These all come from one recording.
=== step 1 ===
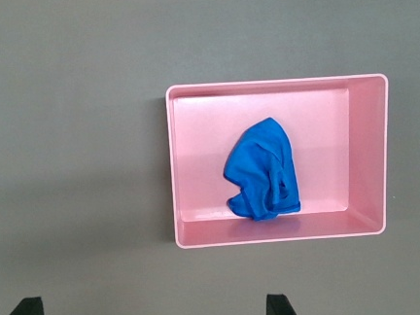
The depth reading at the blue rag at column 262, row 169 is 630 millimeters.
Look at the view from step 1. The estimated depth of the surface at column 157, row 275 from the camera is 668 millimeters.
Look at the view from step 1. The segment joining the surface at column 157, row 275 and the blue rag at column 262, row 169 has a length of 267 millimeters.
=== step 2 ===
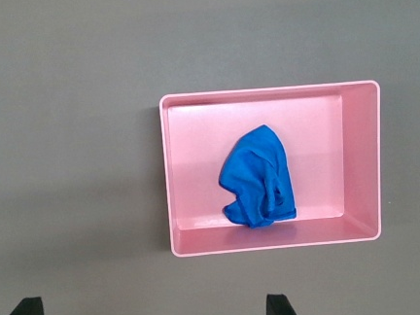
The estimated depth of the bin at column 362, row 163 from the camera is 625 millimeters.
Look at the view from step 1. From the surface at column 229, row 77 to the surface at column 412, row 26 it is 316 millimeters.
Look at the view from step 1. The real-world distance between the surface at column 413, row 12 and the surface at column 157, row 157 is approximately 491 millimeters.
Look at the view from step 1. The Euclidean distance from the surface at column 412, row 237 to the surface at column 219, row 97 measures 435 millimeters.
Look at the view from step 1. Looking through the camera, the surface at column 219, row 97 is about 638 millimeters away.
